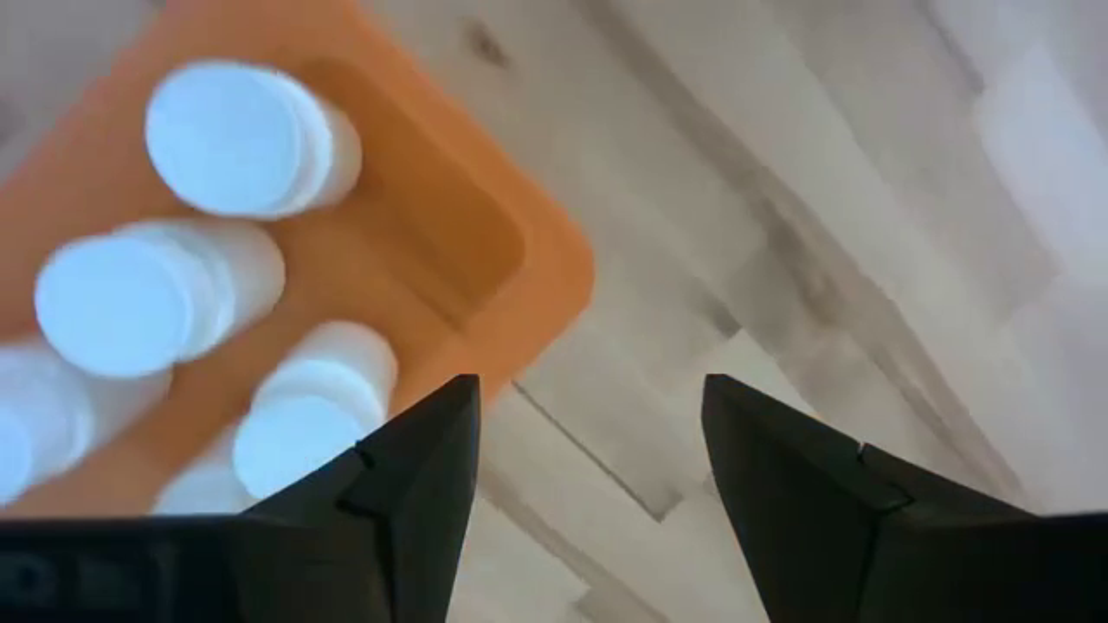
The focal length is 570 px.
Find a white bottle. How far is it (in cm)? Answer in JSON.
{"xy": [251, 144], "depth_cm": 13.6}
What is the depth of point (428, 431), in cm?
8.0
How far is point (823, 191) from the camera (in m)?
0.24
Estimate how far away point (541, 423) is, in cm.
23.9
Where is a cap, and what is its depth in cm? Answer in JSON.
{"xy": [122, 288], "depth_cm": 13.7}
